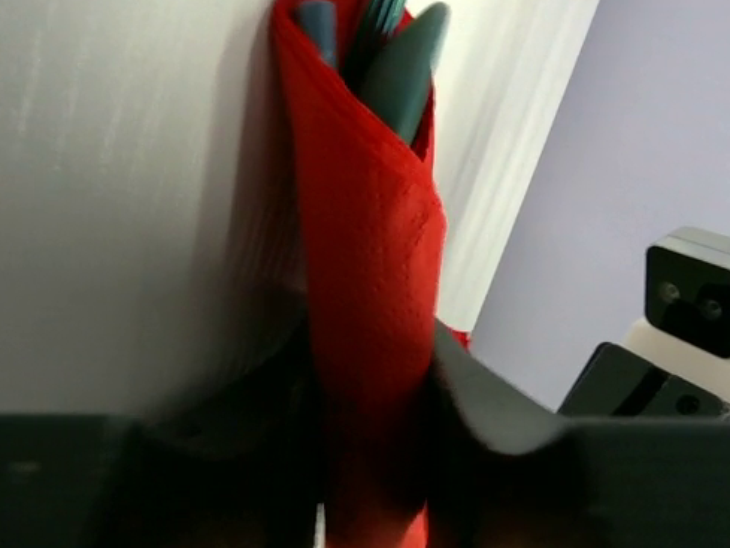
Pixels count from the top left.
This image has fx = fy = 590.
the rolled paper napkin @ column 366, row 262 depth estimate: 89 mm
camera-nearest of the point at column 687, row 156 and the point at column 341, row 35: the point at column 341, row 35
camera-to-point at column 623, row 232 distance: 694 mm
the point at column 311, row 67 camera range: 82 mm
